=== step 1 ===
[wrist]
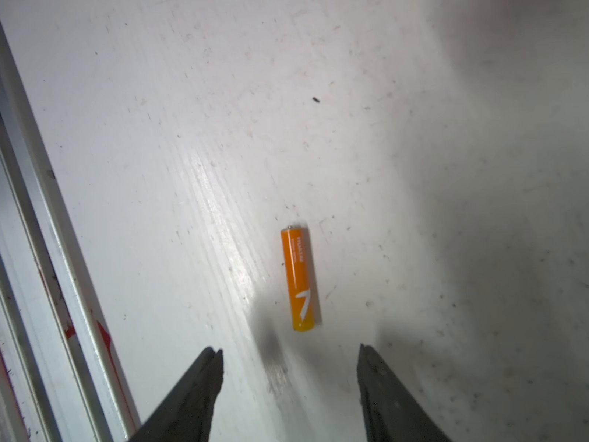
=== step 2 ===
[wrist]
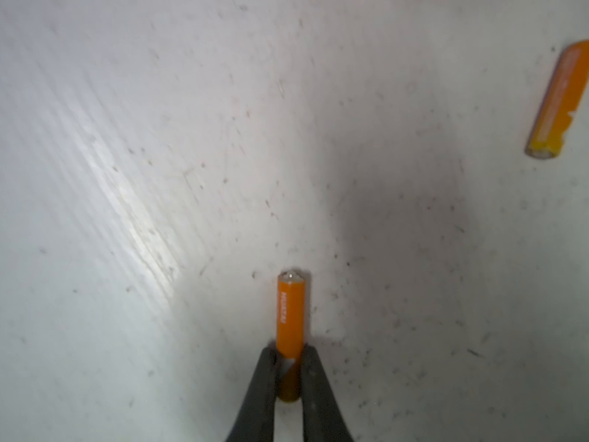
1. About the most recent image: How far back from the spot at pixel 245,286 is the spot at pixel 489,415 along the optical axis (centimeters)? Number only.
3.4
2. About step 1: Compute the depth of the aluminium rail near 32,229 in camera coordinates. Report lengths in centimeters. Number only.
13.7
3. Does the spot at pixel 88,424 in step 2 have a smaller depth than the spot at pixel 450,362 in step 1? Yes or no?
Yes
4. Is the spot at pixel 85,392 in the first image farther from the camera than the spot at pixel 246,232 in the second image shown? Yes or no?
Yes
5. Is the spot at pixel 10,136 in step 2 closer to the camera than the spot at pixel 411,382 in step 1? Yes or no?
Yes
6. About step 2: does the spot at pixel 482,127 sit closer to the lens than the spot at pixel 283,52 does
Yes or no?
No
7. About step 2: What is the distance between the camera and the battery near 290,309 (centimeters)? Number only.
8.9
